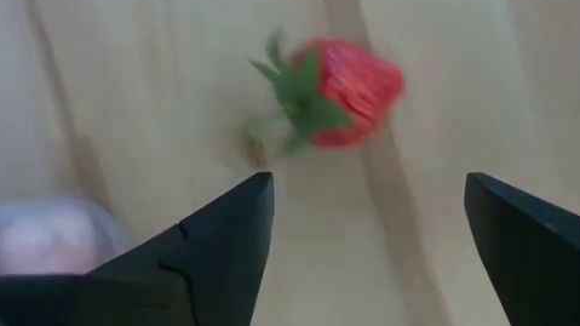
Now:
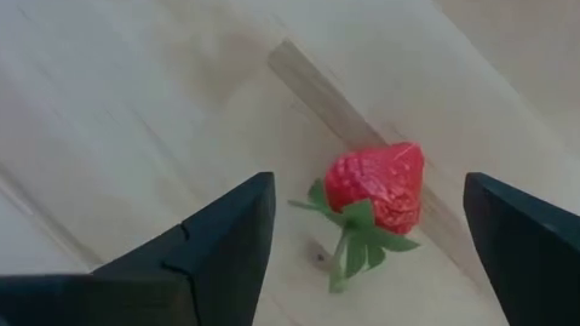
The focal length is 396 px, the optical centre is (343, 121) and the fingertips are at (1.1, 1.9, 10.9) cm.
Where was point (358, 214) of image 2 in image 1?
[309, 83]
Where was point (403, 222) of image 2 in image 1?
[356, 123]
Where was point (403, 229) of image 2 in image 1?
[355, 132]
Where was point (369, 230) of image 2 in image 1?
[315, 105]
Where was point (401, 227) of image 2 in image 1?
[352, 127]
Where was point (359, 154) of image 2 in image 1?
[339, 42]
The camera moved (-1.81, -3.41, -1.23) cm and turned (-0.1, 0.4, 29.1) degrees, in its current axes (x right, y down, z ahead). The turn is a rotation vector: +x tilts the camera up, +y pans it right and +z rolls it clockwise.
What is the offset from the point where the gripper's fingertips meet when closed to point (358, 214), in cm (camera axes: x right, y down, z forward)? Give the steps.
Match in image 1: (309, 83)
Lens distortion: small
Without the rotation = (309, 83) rotated by (0.1, -0.4, -29.1) degrees = (292, 104)
Shift in y = 104 − 214 = -110 px
Pixels from centre = 104 − 121 = -17 px
Depth = (focal length × move down − pixels from centre × move ahead) / shift = (396 × (-3.41) − (-17) × (-1.23)) / (-110) = (-1350.36 − 20.91) / (-110) = -1371.27 / (-110) = 12.5 cm
Right of the camera = (x − centre x) × depth / focal length = (358 − 343) × 12.5 / 396 = 0.5 cm
Down from the camera = (y − centre y) × depth / focal length = (214 − 121) × 12.5 / 396 = 2.9 cm
Offset = (right, down, depth) − fingertips = (0.5, 2.9, 12.5) − (1.1, 1.9, 10.9) = (-0.6, 1.0, 1.6) cm
Between the fingers? maybe
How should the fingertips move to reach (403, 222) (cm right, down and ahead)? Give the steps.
Match in image 1: (356, 123)
Lens distortion: small
Without the rotation = (356, 123) rotated by (0.1, -0.4, -29.1) degrees = (353, 116)
Shift in y = 116 − 222 = -106 px
Pixels from centre = 116 − 121 = -5 px
Depth = (focal length × move down − pixels from centre × move ahead) / shift = (396 × (-3.41) − (-5) × (-1.23)) / (-106) = (-1350.36 − 6.15) / (-106) = -1356.51 / (-106) = 12.8 cm
Right of the camera = (x − centre x) × depth / focal length = (403 − 343) × 12.8 / 396 = 1.9 cm
Down from the camera = (y − centre y) × depth / focal length = (222 − 121) × 12.8 / 396 = 3.3 cm
Offset = (right, down, depth) − fingertips = (1.9, 3.3, 12.8) − (1.1, 1.9, 10.9) = (0.8, 1.4, 1.9) cm
Between the fingers? no
